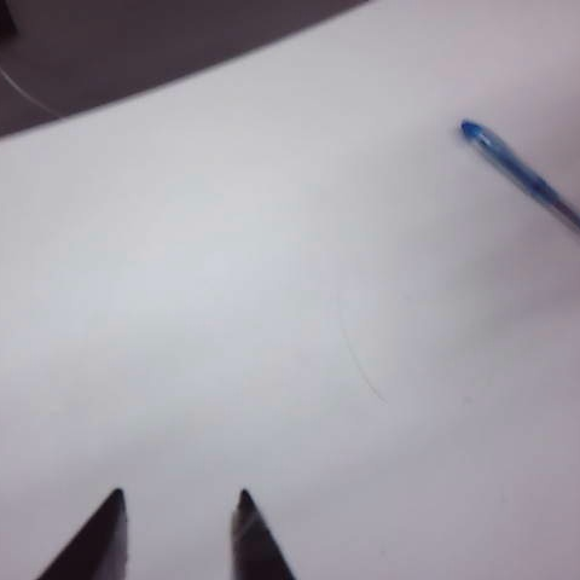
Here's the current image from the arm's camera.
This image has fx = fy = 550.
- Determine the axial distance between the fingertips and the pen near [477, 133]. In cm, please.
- Roughly 30.4 centimetres ahead of the tips.
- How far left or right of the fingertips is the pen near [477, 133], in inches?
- 6.6 inches right to line up with the pen near [477, 133].
